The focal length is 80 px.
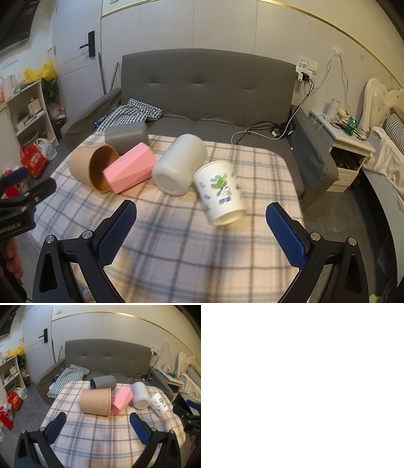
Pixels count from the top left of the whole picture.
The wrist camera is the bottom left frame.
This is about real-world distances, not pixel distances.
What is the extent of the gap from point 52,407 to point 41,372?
143.8cm

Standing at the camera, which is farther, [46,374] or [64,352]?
[64,352]

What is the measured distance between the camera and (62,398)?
0.305m

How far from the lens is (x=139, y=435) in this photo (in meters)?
0.070

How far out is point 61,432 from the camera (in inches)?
7.31

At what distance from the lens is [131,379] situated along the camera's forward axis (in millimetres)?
874

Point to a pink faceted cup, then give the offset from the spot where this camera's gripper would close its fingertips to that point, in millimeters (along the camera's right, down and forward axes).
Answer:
[121,403], offset (74, 3, 100)

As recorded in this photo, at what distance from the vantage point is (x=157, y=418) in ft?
0.730

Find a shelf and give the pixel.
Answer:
[8, 375]

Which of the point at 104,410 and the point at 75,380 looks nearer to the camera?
the point at 104,410

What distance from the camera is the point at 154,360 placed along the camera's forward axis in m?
0.888

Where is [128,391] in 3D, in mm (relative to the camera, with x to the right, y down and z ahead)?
(107, 3, 258)

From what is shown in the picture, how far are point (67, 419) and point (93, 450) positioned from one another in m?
0.127

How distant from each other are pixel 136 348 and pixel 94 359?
54.9 centimetres

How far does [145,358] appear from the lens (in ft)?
2.621

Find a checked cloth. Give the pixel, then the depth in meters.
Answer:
(68, 379), 0.738 meters

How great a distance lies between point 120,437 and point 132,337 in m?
1.099

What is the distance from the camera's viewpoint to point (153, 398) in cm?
23.8

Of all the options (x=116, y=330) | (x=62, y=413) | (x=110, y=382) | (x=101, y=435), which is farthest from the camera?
(x=116, y=330)

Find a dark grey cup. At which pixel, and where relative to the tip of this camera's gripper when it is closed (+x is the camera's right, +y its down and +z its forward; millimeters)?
(103,382), offset (22, -68, 172)

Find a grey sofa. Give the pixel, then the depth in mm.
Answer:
[107,360], 889 mm

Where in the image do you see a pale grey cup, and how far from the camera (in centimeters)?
(140, 397), 23.7 centimeters

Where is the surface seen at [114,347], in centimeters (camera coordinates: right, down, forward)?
(19.8, -51.3, 80.2)
